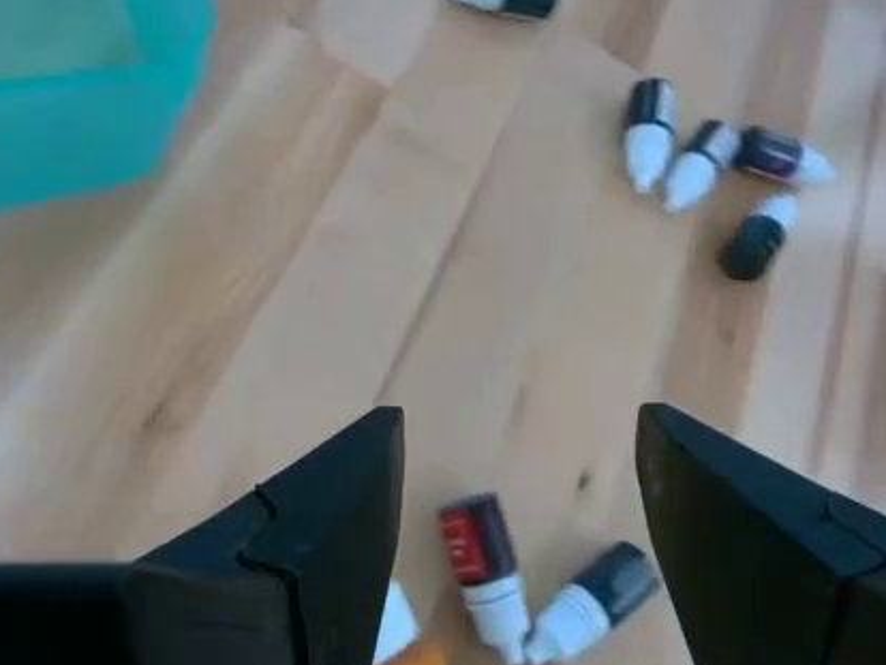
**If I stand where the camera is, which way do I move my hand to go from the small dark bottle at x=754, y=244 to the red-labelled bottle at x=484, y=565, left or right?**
Left.

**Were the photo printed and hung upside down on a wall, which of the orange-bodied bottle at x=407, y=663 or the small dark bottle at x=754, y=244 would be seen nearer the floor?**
The small dark bottle.

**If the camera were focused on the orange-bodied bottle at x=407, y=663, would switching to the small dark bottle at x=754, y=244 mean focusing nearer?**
No.

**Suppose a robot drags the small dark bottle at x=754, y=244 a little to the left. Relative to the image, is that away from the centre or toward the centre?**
Toward the centre.

